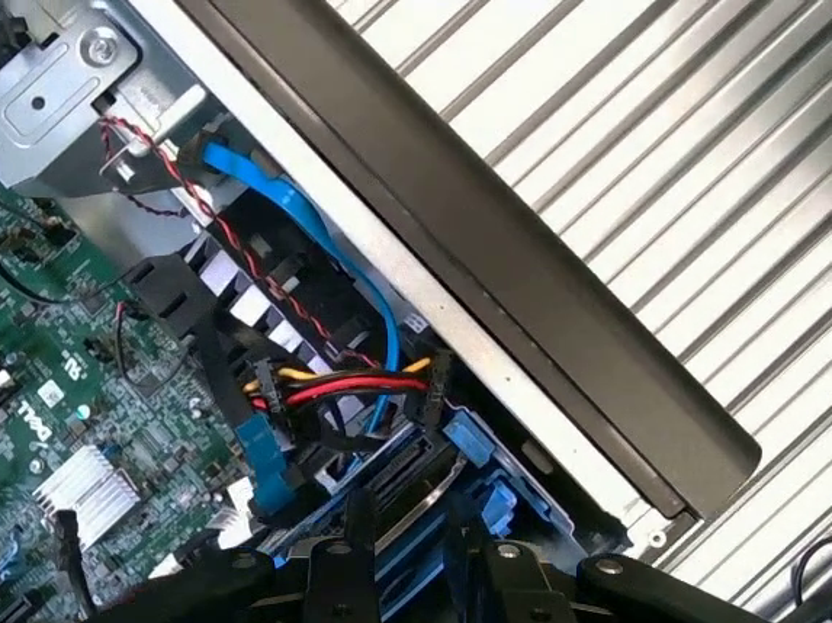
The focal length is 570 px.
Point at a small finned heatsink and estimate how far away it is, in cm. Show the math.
Position in the image: (89, 487)
Endpoints: (62, 466), (116, 523)
Size in pixels = √((116 - 62)² + (523 - 466)²) = 79 px
Actual size ≈ 4.4 cm
Depth = focal length × actual size / size in pixels = 570 × 4.4 / 79 = 31.7 cm
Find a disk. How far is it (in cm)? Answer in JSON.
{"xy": [413, 484], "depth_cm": 18.5}
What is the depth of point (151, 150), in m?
0.186
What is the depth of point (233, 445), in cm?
32.2
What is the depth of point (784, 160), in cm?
33.6
